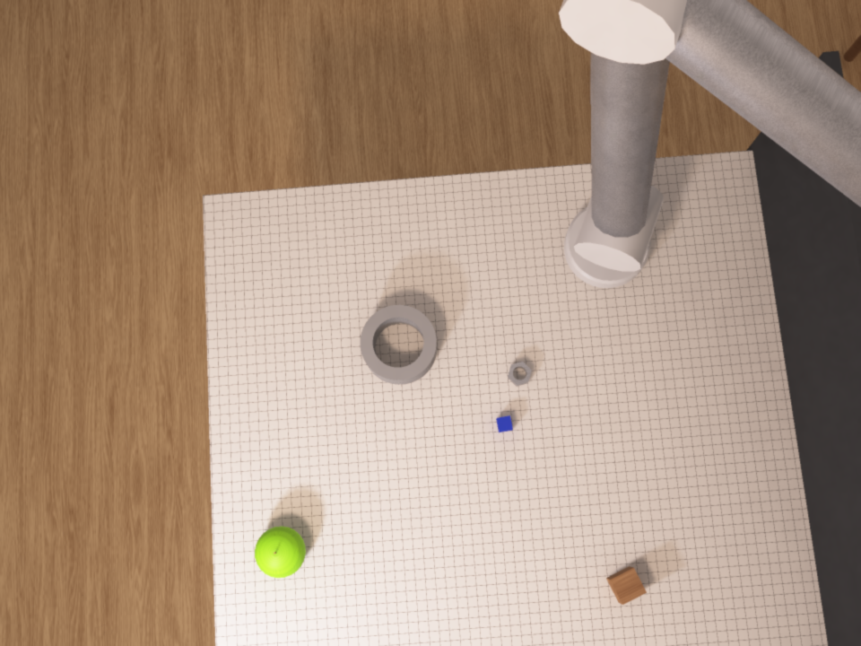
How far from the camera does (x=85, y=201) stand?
2.437 meters

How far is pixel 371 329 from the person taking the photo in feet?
4.667

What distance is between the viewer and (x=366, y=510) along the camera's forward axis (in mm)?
1417

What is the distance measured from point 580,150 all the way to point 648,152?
139.4 centimetres

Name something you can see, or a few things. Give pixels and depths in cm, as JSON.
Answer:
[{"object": "block", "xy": [504, 423], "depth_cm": 141.6}, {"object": "nut", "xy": [525, 369], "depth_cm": 143.8}]

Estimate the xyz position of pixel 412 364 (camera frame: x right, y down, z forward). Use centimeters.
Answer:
(-2.7, 6.2, 141.0)

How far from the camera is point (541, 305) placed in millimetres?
1471

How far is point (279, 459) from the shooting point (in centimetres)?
143.6

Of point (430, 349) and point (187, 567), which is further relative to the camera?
point (187, 567)

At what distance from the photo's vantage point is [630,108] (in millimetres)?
940

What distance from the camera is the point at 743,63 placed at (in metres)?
0.788

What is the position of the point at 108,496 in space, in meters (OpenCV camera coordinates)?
(-0.771, 0.415, 2.286)

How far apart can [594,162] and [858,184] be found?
34.3 cm

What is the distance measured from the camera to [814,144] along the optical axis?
2.708ft

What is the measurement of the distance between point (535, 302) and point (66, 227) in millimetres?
1459

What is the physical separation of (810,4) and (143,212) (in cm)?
180.4

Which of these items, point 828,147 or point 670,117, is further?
point 670,117

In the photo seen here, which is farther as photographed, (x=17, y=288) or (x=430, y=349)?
(x=17, y=288)
